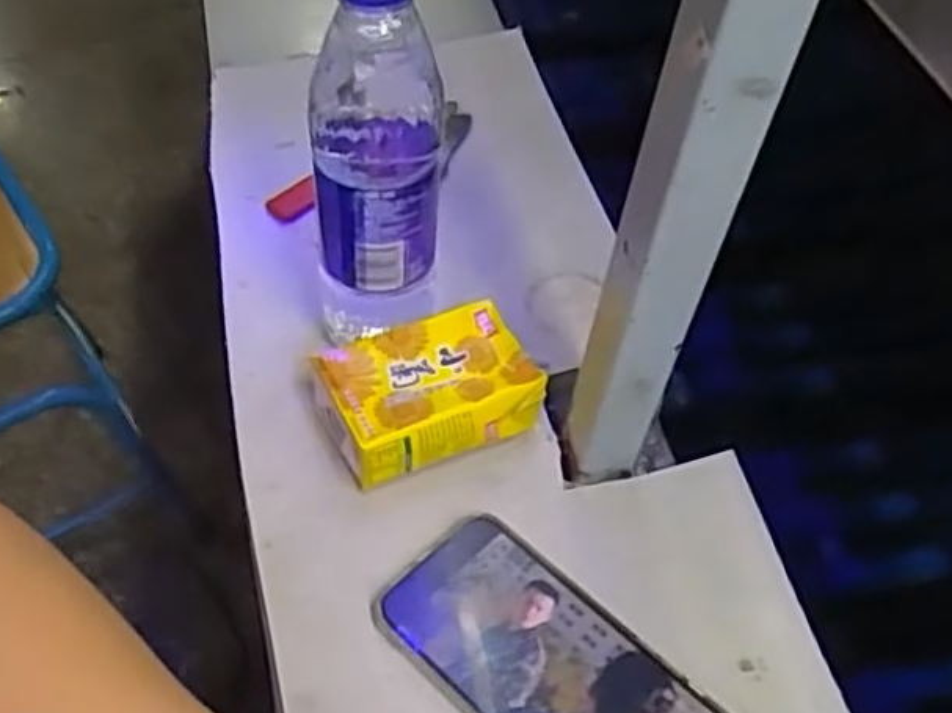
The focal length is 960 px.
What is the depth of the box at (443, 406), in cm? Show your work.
Opposite edges: (328, 436), (534, 361)
Physical span ≈ 11.6 cm
Apparent span = sqrt((534 - 328)^2 + (436 - 361)^2) = 219 px
Depth = focal length * physical span / apparent span = 960 * 11.6 / 219 = 50.8 cm
